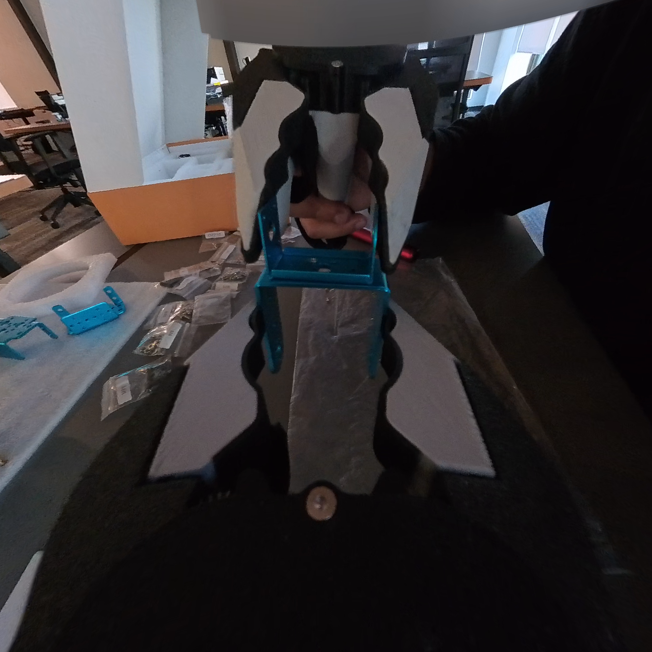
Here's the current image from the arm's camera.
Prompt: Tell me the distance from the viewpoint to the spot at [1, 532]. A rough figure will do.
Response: 7 in

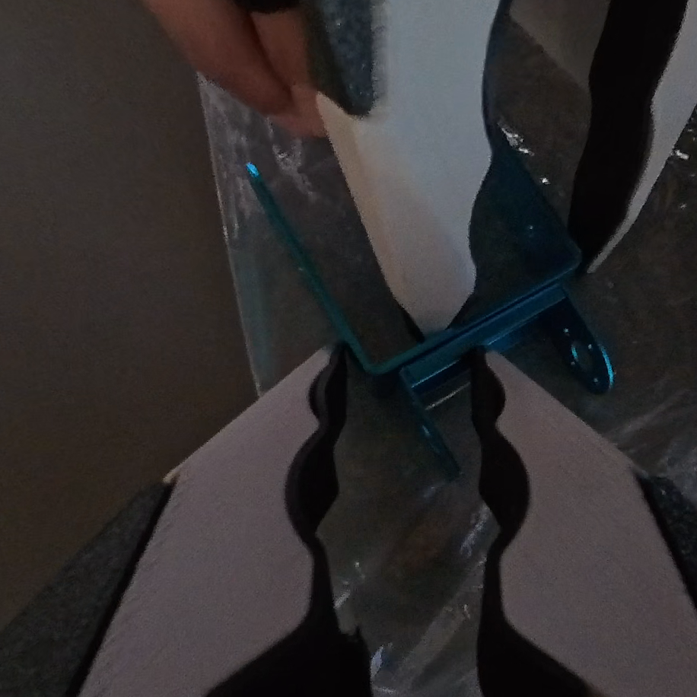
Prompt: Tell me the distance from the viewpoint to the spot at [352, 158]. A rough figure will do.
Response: 4 in

